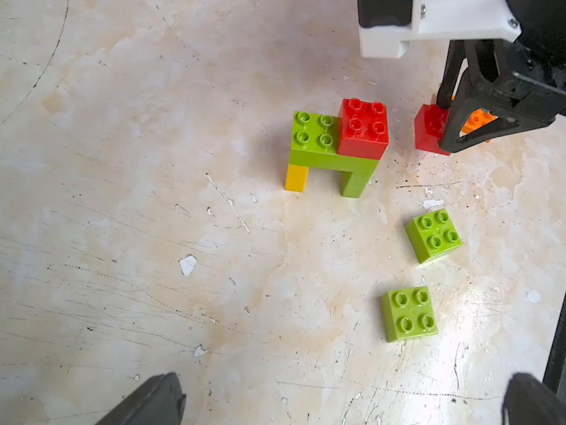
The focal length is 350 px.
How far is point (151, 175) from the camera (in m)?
0.27
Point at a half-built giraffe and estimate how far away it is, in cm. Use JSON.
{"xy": [335, 151], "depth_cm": 24.6}
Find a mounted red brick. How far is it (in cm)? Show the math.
Position in the image: (364, 127)
Edges: (362, 157), (367, 102)
Apparent size = sqrt((367 - 362)^2 + (157 - 102)^2) = 55 px
Actual size ≈ 3.7 cm
Depth = focal length * actual size / apparent size = 350 * 3.7 / 55 = 23.5 cm
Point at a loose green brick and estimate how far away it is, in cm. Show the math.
Position in the image: (433, 235)
Edges: (412, 244), (453, 224)
Apparent size = sqrt((453 - 412)^2 + (244 - 224)^2) = 46 px
Actual size ≈ 3.6 cm
Depth = focal length * actual size / apparent size = 350 * 3.6 / 46 = 27.4 cm
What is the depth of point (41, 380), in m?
0.20
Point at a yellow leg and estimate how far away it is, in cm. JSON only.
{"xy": [296, 177], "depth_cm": 27.4}
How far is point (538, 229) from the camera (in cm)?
32.4
